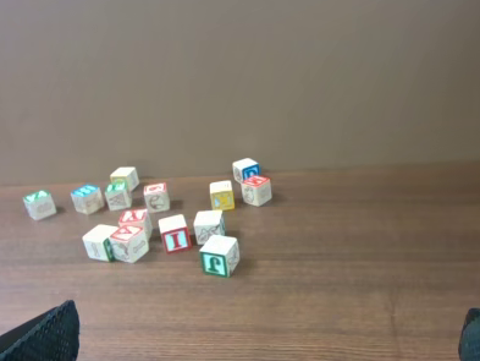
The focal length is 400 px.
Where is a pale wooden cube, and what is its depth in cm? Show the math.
Position in the image: (128, 238)
Opposite edges: (129, 227), (129, 262)
Size in pixels = 262 - 227 = 35 px
True size: about 4.0 cm
Depth = focal length * true size / size in pixels = 400 * 4.0 / 35 = 45.7 cm
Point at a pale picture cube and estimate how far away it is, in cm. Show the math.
Position in the image: (98, 236)
Opposite edges: (96, 260), (101, 226)
Size in pixels = sqrt((101 - 96)^2 + (260 - 226)^2) = 34 px
True size: about 3.9 cm
Depth = focal length * true size / size in pixels = 400 * 3.9 / 34 = 45.9 cm
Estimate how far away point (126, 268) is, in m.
0.438
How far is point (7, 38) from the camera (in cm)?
58.5
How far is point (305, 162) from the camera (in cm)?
63.4
